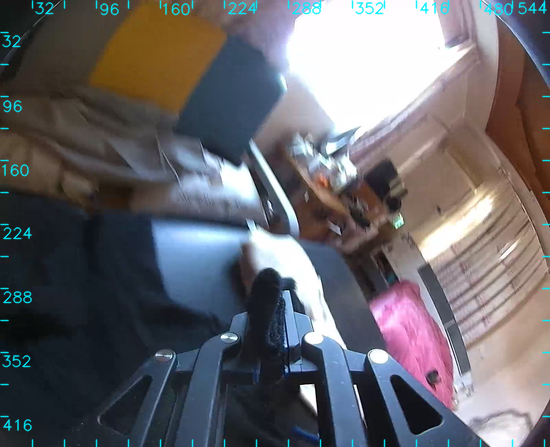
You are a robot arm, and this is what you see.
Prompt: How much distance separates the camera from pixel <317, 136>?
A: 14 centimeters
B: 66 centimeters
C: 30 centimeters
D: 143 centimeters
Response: D

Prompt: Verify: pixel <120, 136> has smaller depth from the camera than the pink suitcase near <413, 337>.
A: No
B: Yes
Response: B

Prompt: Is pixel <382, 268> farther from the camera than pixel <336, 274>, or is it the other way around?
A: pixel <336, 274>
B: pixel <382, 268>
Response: B

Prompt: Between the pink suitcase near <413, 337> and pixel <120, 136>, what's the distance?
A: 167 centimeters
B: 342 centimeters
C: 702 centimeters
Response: A

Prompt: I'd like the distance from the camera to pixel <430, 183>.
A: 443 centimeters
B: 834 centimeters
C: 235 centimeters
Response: C

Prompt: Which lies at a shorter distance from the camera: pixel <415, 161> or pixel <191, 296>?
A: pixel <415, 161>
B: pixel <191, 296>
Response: B

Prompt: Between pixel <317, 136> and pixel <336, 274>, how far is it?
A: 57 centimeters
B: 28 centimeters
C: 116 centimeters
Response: C

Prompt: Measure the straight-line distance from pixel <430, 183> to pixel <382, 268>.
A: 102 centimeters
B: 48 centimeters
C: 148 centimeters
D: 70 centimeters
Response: C

